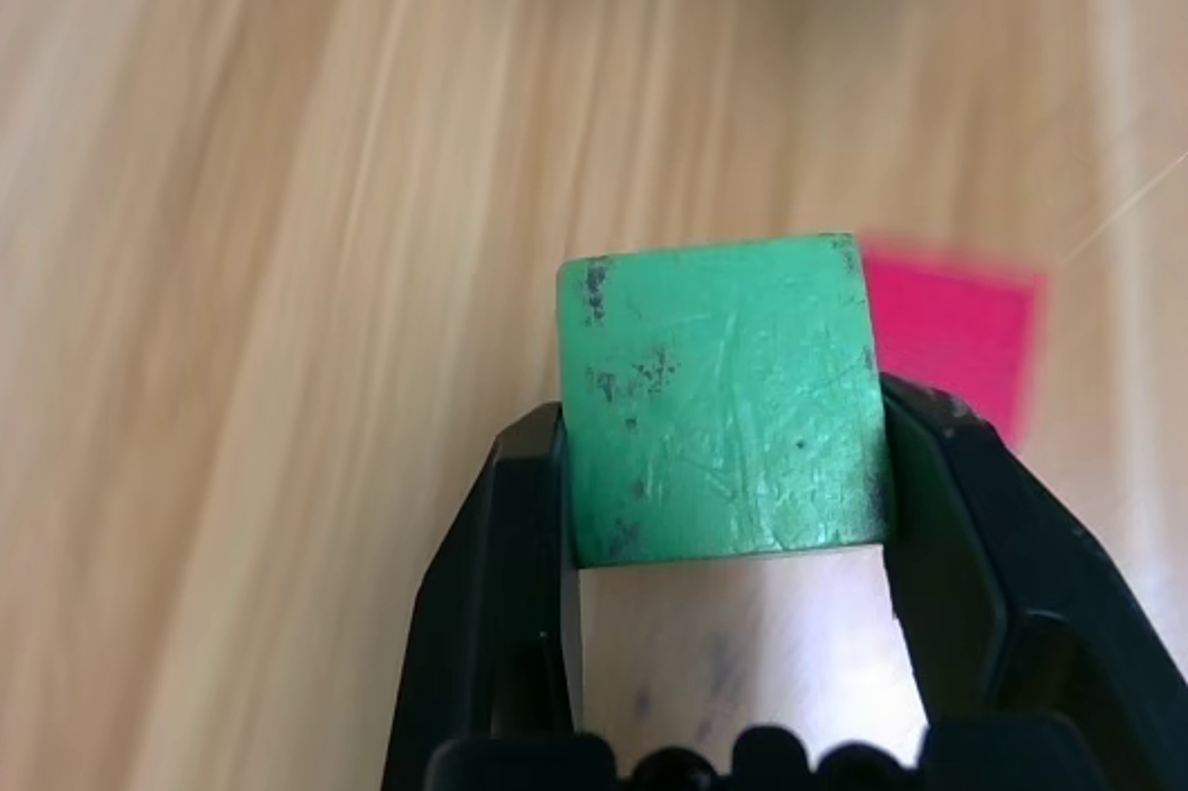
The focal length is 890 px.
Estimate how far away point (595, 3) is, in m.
0.262
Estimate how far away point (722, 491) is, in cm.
10.7
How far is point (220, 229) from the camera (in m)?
0.247
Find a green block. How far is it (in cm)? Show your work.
Location: (716, 364)
Edges: (565, 414), (878, 386)
Span in the image = sqrt((878 - 565)^2 + (414 - 386)^2) = 314 px
Physical span ≈ 3.9 cm
Depth = focal length * physical span / span in the image = 890 * 3.9 / 314 = 11.1 cm
